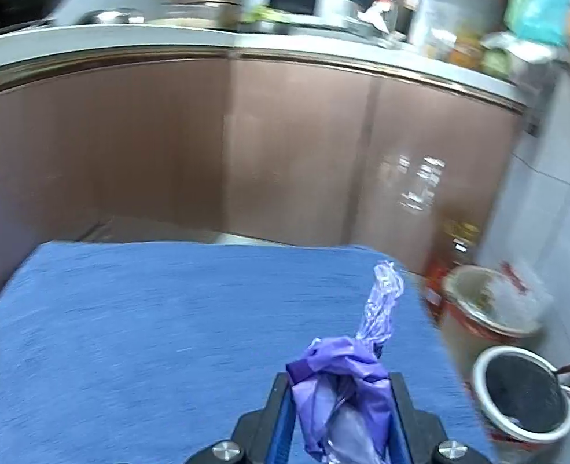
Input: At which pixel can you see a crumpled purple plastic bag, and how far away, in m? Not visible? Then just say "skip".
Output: (x=345, y=393), 0.10 m
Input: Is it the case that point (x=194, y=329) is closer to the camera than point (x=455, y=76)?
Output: Yes.
